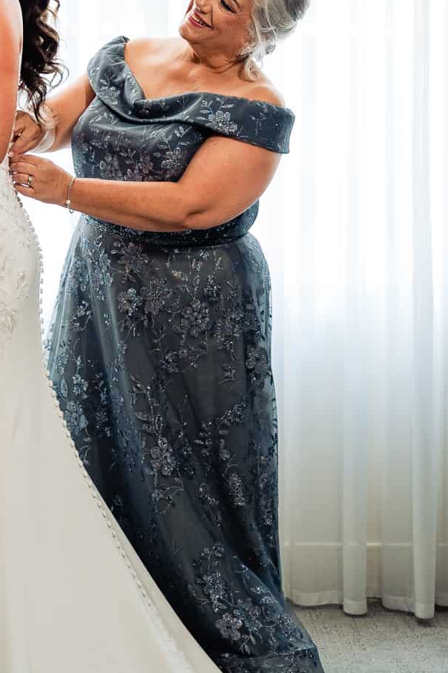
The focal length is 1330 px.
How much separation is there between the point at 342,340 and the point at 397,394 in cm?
23

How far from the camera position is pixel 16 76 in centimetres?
227

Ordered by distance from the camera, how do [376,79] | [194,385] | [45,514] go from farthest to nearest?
[376,79] → [194,385] → [45,514]

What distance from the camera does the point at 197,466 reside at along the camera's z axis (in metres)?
2.80

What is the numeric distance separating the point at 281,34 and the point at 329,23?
969 mm

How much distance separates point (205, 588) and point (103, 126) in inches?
38.7

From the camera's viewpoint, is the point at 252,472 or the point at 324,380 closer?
the point at 252,472

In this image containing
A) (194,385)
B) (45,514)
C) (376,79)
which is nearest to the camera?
(45,514)

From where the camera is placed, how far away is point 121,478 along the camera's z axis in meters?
2.80

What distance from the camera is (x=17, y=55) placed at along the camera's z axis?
7.47 ft

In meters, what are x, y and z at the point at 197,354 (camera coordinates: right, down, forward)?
(-0.06, 0.04, 2.80)

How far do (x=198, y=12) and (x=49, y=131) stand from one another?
42 centimetres

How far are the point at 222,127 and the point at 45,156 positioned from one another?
2.41 feet

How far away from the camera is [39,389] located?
2432mm

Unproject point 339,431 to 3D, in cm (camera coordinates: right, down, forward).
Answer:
(33, 27, 382)

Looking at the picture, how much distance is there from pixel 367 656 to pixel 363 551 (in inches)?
14.4

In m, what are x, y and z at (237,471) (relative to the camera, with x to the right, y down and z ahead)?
(0.03, 0.28, 2.83)

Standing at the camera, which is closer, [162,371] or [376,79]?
[162,371]

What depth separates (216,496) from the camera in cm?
283

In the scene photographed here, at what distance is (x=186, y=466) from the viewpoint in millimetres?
2798

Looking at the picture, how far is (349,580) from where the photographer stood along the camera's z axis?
148 inches

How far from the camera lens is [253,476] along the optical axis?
2.85m

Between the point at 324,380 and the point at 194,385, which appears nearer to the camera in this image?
the point at 194,385
